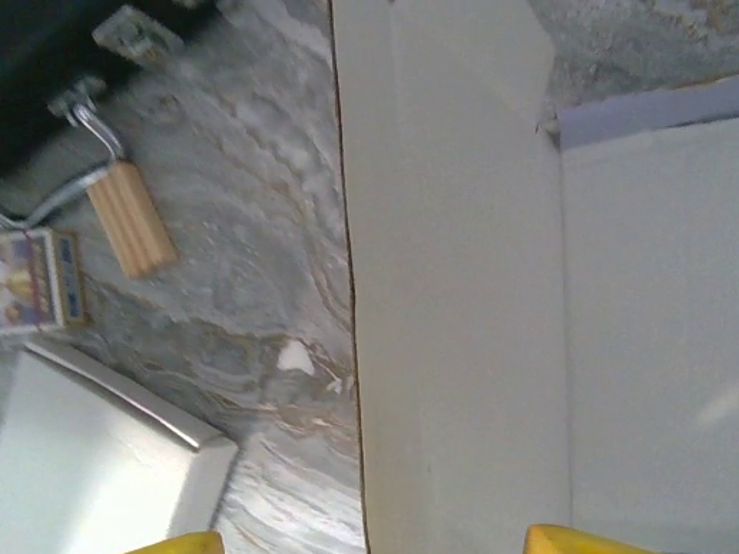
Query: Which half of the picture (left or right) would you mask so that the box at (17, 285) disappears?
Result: left
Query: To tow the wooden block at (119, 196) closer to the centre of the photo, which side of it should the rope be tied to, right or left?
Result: right
